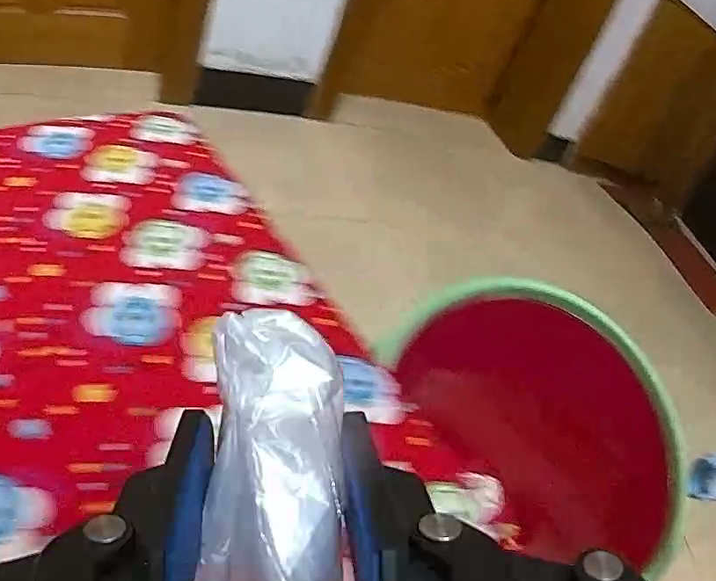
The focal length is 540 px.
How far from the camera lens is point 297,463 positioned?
0.098 metres

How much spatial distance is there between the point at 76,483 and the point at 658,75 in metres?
2.383

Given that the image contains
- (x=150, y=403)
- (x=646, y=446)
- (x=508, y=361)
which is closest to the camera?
(x=150, y=403)

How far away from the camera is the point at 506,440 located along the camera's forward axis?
0.487 meters

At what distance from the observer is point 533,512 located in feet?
1.561

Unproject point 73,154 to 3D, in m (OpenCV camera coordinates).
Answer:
(-0.169, -0.083, 0.287)

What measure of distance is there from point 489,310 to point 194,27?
1255mm

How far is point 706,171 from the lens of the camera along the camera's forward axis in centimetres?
223.7

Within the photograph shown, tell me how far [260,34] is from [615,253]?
1.384 meters

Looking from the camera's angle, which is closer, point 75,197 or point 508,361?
point 75,197

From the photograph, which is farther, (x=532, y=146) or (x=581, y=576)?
(x=532, y=146)

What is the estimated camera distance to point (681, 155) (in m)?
2.255

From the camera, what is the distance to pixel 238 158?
4.432 feet

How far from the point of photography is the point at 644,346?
56.97 inches

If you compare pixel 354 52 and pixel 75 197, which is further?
pixel 354 52

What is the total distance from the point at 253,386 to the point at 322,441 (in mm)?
18

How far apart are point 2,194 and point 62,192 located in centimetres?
3.5

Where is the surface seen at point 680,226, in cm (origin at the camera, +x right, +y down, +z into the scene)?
(161.0, -30.7, 233.0)

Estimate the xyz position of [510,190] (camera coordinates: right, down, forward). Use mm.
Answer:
(530, -339, 1792)

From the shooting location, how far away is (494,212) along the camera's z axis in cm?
163.3

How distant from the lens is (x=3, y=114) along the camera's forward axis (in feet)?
3.781

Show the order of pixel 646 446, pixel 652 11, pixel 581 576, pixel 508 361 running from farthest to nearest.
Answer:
1. pixel 652 11
2. pixel 508 361
3. pixel 646 446
4. pixel 581 576

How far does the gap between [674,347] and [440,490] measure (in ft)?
5.365
